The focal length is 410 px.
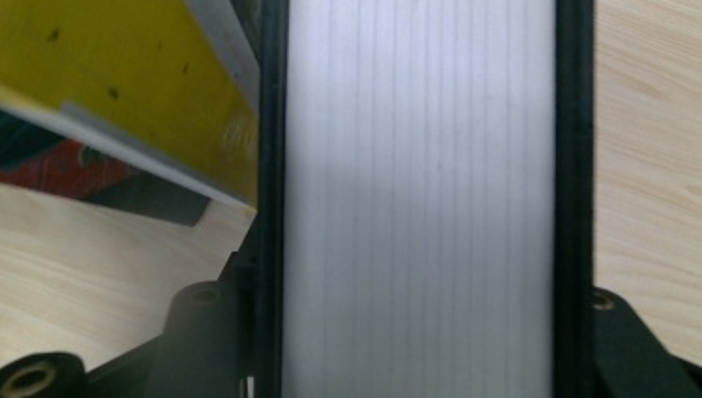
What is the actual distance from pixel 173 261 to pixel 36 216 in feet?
0.323

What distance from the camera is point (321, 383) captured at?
61 millimetres

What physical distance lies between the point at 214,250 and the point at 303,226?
0.740 ft

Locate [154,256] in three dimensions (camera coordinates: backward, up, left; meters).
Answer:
(-0.266, -0.038, 0.131)

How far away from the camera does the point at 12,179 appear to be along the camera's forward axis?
0.123 meters

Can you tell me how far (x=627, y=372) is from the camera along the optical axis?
62 millimetres

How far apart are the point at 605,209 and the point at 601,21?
132 millimetres

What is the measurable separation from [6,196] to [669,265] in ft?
1.476

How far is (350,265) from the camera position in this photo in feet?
0.199

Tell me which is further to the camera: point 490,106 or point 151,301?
point 151,301

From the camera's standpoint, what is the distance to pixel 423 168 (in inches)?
2.38

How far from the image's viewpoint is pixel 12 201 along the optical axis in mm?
265

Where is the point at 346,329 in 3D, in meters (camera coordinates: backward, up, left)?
(-0.061, -0.019, 0.001)

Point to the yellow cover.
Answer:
(109,72)

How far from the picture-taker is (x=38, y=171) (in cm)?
13.1

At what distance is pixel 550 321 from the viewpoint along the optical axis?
61 millimetres

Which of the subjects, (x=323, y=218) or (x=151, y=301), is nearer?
(x=323, y=218)
